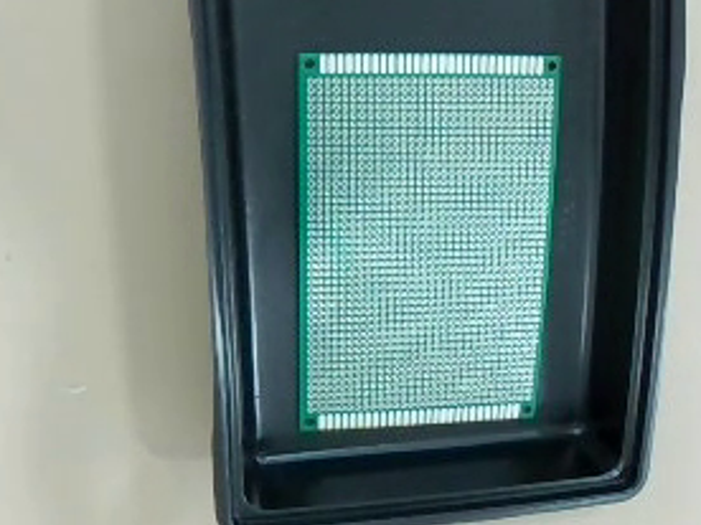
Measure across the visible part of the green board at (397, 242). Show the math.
Physical span ~ 7.9 cm
Edge pixels: (300, 242), (549, 242)
Apparent span = 549 - 300 = 249 px
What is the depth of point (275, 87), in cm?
25.4
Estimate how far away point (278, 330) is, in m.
0.280
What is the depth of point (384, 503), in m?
0.276
